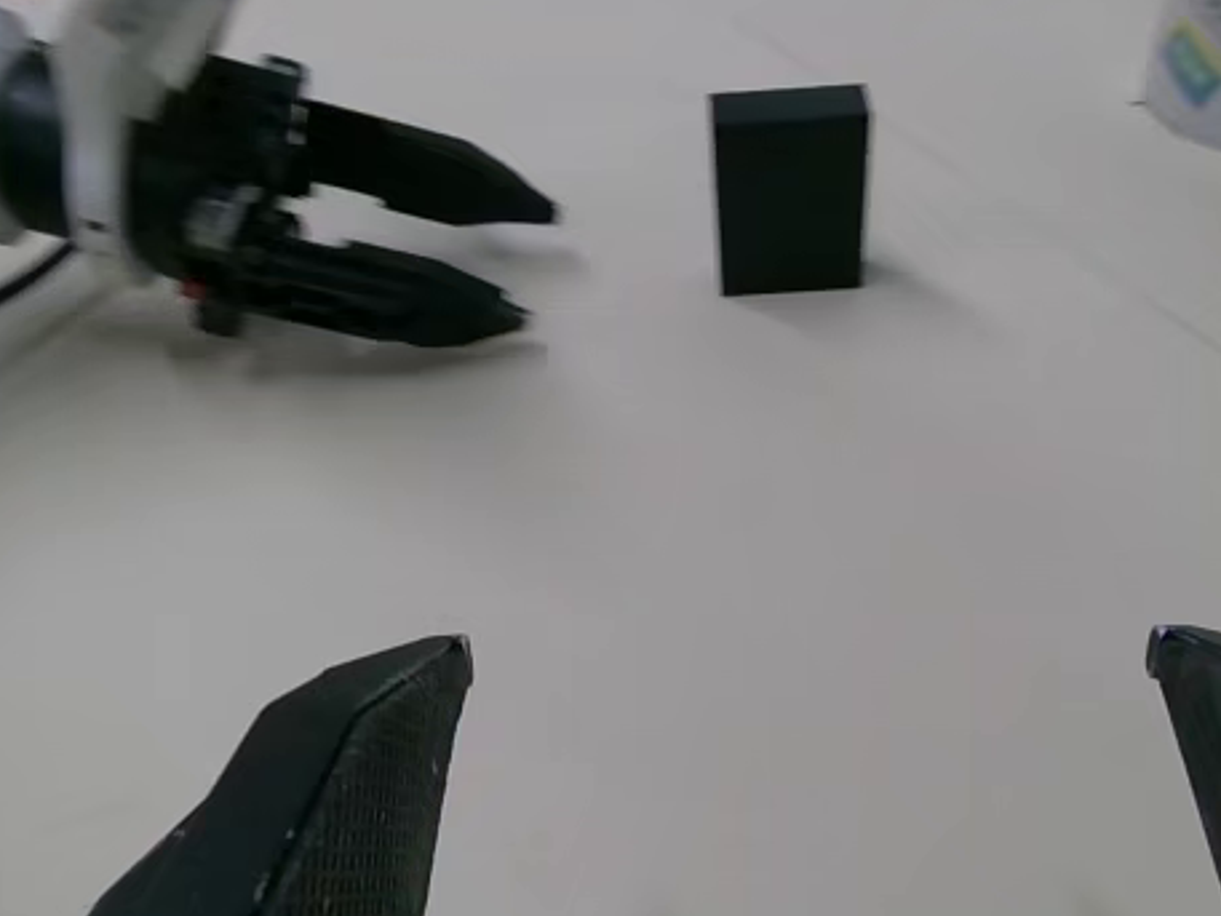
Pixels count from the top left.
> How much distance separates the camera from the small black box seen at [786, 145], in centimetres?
29 cm
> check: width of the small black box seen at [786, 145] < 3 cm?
no
